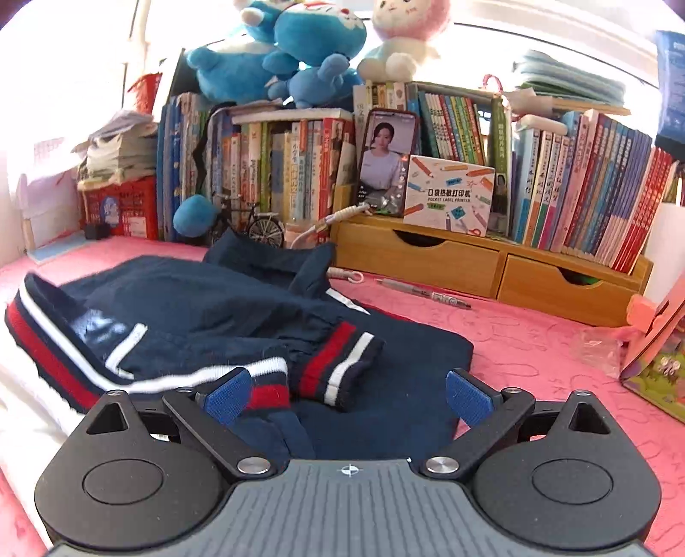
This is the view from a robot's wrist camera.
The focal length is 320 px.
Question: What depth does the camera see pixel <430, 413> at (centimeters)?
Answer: 20.8 cm

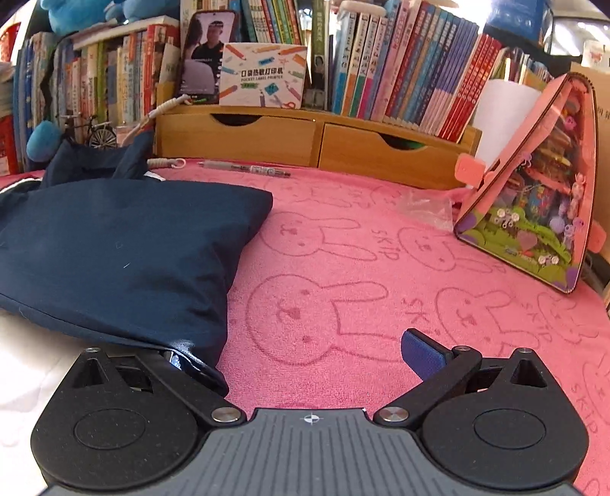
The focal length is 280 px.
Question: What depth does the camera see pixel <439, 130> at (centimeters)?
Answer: 39.9 cm

